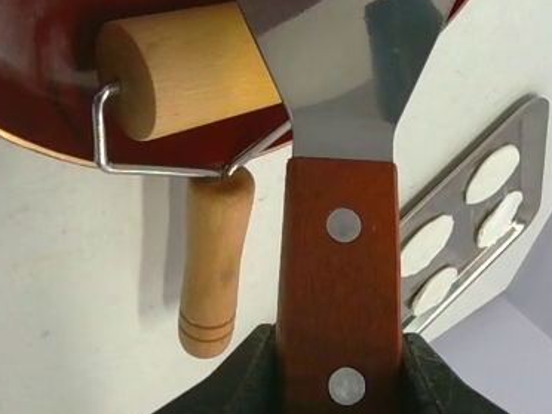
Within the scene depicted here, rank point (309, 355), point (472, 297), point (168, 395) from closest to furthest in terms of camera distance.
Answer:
point (309, 355)
point (168, 395)
point (472, 297)

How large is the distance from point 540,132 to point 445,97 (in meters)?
0.182

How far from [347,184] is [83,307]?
23.7 centimetres

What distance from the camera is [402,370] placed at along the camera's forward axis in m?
0.111

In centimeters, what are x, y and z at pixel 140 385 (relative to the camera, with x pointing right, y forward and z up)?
(-8.6, 41.6, -11.4)

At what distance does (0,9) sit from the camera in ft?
0.692

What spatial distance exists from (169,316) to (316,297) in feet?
0.916

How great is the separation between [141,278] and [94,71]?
13.4cm

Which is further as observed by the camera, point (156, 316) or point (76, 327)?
point (156, 316)

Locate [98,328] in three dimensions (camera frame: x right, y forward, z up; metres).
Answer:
(-0.093, 0.351, -0.065)

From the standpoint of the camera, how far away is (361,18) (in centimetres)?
13.8

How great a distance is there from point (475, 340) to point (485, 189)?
366mm

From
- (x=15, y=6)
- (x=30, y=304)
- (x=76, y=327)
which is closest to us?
(x=15, y=6)

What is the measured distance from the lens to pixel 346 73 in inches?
5.53

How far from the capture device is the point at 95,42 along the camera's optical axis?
0.232m

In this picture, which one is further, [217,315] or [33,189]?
[217,315]

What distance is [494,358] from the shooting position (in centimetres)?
84.7

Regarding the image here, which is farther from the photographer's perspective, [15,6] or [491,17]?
[491,17]

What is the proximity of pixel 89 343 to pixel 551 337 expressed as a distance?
0.721m

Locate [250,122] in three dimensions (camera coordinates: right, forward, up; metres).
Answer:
(-0.010, 0.282, 0.036)

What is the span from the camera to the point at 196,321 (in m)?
0.323

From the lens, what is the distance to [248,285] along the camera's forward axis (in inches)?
16.56

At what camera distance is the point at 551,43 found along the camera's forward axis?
0.476 metres
